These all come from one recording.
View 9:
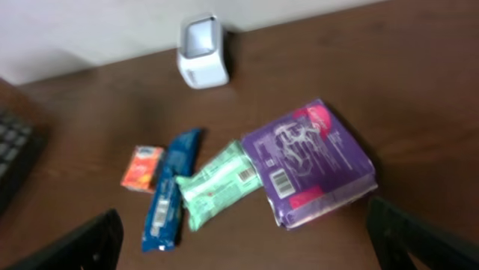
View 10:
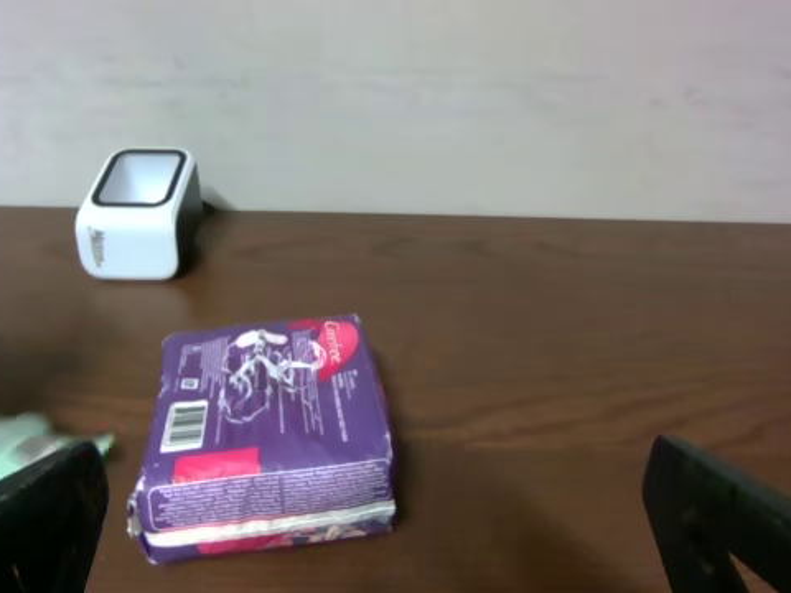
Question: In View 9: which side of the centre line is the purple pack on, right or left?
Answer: right

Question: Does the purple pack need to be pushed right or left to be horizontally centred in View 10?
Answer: right

